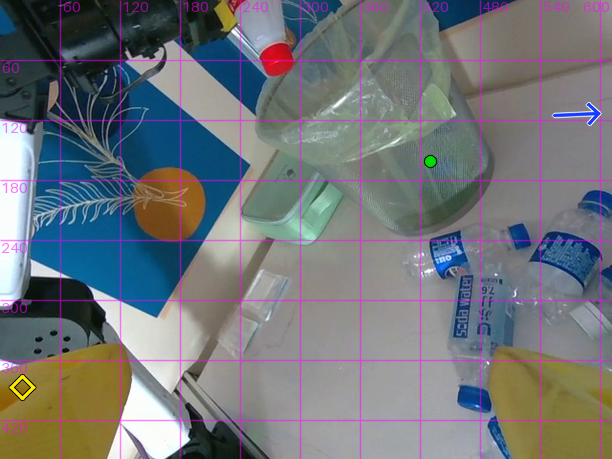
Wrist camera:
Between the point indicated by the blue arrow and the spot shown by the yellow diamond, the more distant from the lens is the point indicated by the blue arrow.
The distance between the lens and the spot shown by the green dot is 19.2 inches.
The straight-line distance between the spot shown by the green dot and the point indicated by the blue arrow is 9.4 inches.
